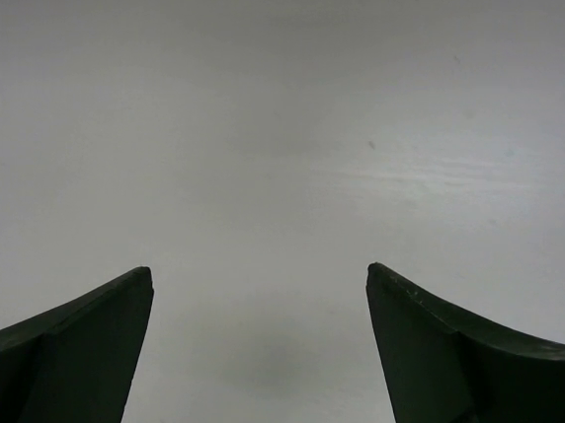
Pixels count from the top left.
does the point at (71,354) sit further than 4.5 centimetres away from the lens Yes.
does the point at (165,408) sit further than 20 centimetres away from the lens Yes.
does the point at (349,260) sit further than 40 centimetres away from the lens No.
